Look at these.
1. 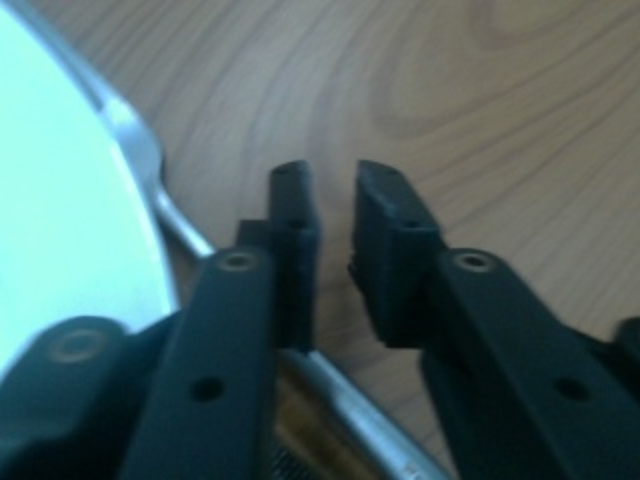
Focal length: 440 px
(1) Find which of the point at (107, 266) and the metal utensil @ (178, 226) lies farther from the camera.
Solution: metal utensil @ (178, 226)
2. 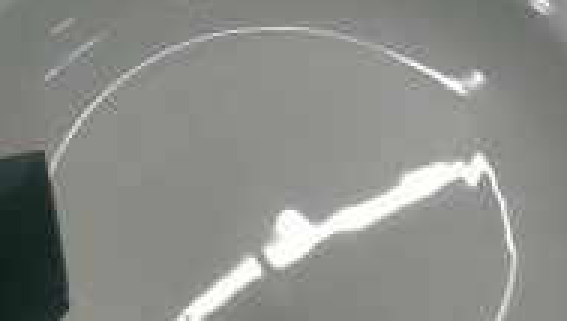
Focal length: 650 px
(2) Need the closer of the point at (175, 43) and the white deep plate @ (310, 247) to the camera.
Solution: white deep plate @ (310, 247)
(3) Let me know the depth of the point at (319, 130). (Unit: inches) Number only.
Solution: 6.5
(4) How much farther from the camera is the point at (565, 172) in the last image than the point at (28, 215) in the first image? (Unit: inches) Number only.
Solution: 2.8
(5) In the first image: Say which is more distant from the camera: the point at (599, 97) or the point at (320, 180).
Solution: point at (599, 97)
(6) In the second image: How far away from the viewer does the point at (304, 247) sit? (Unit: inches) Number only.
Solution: 5.9
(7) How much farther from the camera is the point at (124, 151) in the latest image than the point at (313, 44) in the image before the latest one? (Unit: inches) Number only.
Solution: 1.3
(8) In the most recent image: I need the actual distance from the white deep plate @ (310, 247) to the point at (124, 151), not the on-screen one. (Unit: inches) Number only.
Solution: 2.0
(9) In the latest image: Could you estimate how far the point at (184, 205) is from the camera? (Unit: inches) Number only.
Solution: 6.1
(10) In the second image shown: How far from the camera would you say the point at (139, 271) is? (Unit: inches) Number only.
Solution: 5.8
